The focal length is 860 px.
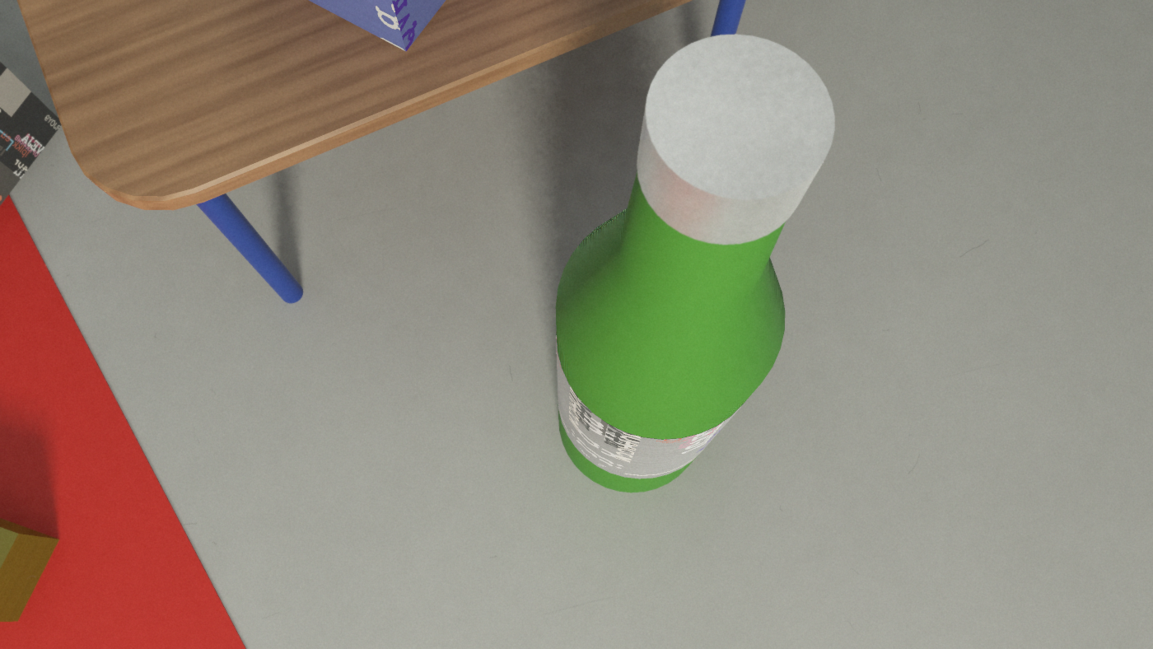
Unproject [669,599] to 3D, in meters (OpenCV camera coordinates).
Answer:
(0.036, 0.107, 0.333)

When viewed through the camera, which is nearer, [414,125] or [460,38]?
[460,38]

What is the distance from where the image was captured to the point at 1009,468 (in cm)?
35.1

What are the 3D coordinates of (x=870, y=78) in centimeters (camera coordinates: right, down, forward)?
(14.0, -11.7, 40.9)

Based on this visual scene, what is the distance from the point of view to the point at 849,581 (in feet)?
1.104

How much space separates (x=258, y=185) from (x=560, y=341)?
22.5 centimetres

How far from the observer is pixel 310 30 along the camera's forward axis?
264mm

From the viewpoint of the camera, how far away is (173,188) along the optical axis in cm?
24.7

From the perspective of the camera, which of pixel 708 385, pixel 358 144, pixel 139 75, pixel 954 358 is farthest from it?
pixel 358 144

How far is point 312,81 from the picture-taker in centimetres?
25.9

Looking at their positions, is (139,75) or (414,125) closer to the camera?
(139,75)

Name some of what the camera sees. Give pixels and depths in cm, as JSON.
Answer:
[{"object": "bottle", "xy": [688, 263], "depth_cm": 15.8}]

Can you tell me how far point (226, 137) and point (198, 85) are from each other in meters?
0.021

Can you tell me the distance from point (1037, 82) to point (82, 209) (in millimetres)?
444

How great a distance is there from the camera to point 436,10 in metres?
0.265

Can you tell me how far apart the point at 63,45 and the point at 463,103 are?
17.5cm

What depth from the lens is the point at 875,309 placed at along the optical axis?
1.221ft

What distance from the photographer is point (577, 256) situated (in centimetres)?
21.9
